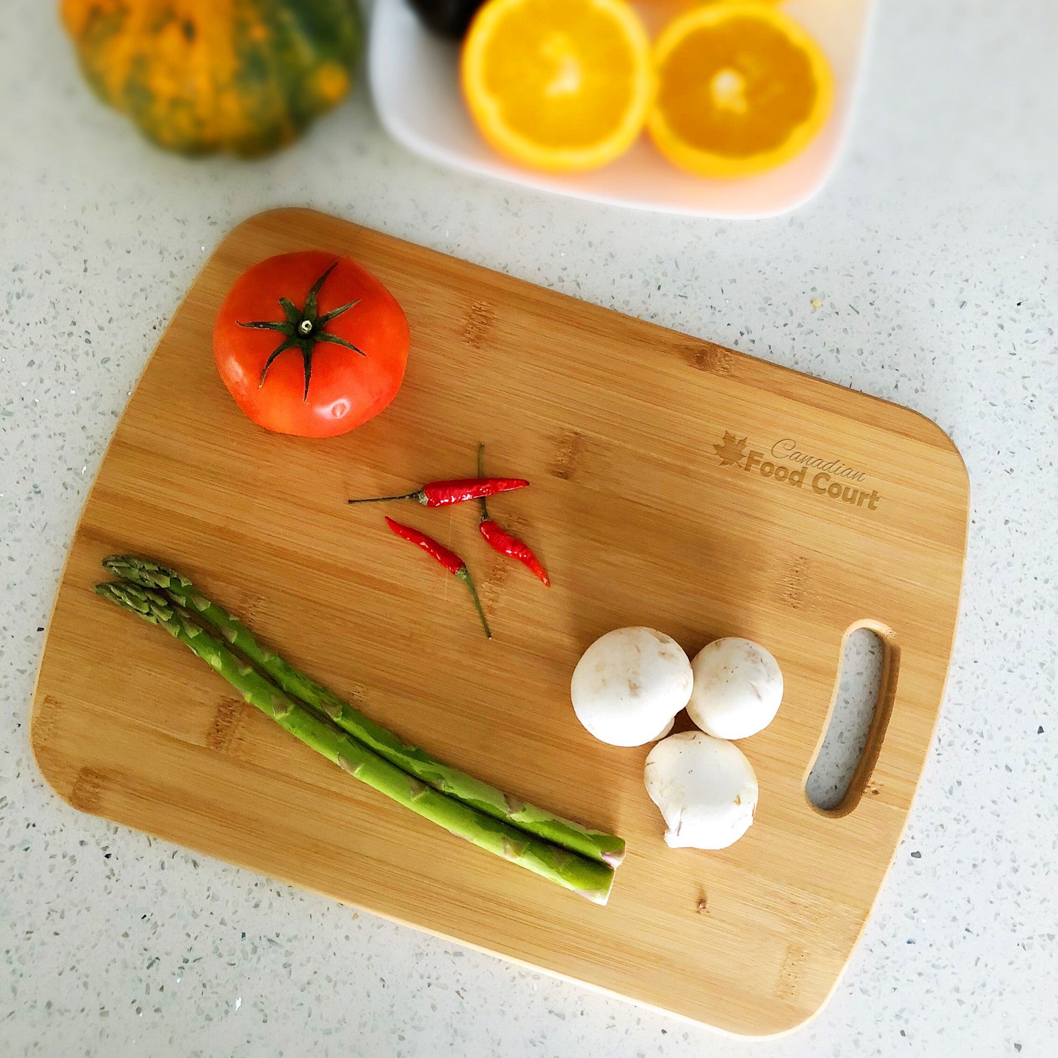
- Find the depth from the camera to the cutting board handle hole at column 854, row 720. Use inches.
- ~20.3 in.
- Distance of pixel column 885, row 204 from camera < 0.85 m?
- Yes.
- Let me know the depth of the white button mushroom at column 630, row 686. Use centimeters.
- ~45.9 cm.
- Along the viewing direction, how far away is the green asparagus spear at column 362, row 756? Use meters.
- ~0.479 m.
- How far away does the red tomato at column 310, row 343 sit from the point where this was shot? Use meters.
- ~0.435 m.
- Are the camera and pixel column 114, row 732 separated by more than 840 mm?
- No.
